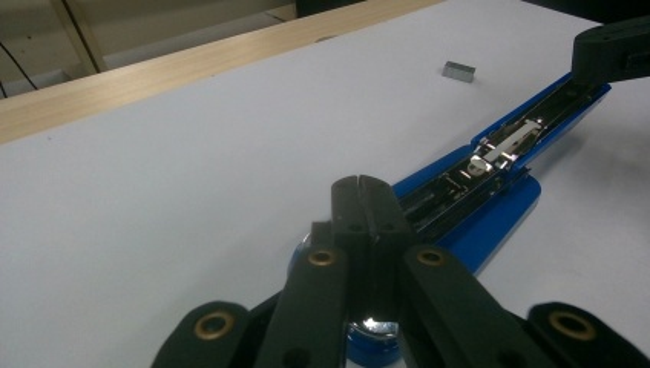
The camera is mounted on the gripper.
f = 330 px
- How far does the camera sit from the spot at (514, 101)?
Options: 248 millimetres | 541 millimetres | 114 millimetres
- 248 millimetres
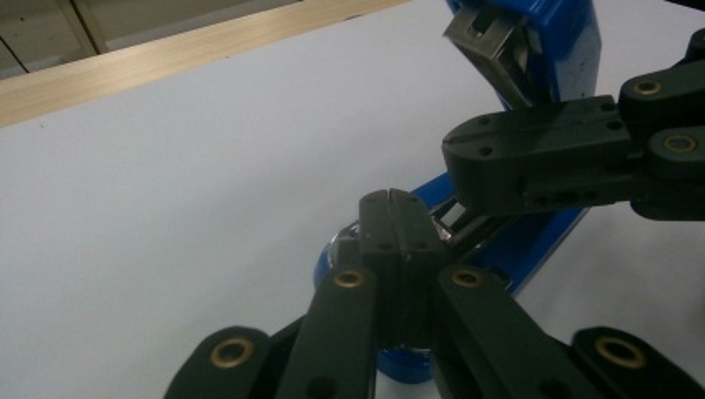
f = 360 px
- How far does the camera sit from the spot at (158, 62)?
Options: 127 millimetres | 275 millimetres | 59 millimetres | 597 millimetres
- 275 millimetres
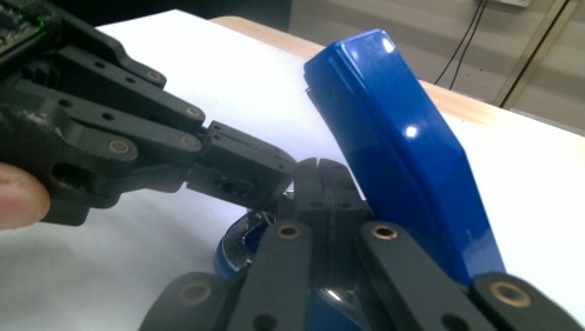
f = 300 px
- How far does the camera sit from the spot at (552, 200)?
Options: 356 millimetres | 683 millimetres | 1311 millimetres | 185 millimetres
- 185 millimetres
